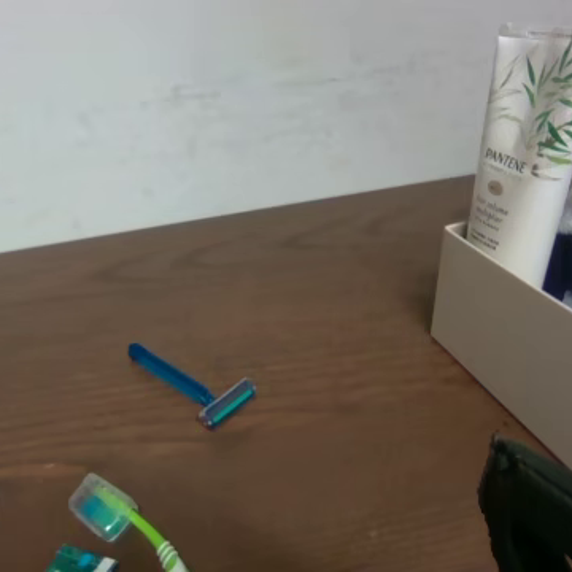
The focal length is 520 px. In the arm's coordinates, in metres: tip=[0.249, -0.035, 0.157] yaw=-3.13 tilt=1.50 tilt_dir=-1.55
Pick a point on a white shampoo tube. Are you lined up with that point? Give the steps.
White shampoo tube: at (550, 57)
Going straight down, the gripper lands: below the picture
Error right in the picture ≈ 0.168 m
Error up in the picture ≈ 0.219 m
Picture right, in the arm's axes = (cos(yaw), sin(yaw)) = (cos(-3.13), sin(-3.13)) = (-1.000, -0.012)
Picture up, in the arm's axes = (-sin(yaw), cos(yaw)) = (0.012, -1.000)
Move = error right · picture right + error up · picture up = 0.168 · (-1.000, -0.012) + 0.219 · (0.012, -1.000) = (-0.165, -0.221) m
New position = tip + move = (0.249, -0.035) + (-0.165, -0.221) = (0.084, -0.256) m
Distance to move = √((-0.165)² + (-0.221)²) = 0.276 m
Lined up (within 0.02 m)? 0.276 ≥ 0.02, so no
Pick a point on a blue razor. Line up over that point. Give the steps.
Blue razor: at (218, 410)
Going straight down, the gripper lands: below the picture
Error right in the picture ≈ -0.017 m
Error up in the picture ≈ 0.182 m
Picture right, in the arm's axes = (cos(yaw), sin(yaw)) = (cos(-3.13), sin(-3.13)) = (-1.000, -0.012)
Picture up, in the arm's axes = (-sin(yaw), cos(yaw)) = (0.012, -1.000)
Move = error right · picture right + error up · picture up = -0.017 · (-1.000, -0.012) + 0.182 · (0.012, -1.000) = (0.019, -0.182) m
New position = tip + move = (0.249, -0.035) + (0.019, -0.182) = (0.268, -0.217) m
Distance to move = √(0.019² + (-0.182)²) = 0.183 m
Lined up already (within 0.02 m)? 0.183 ≥ 0.02, so no
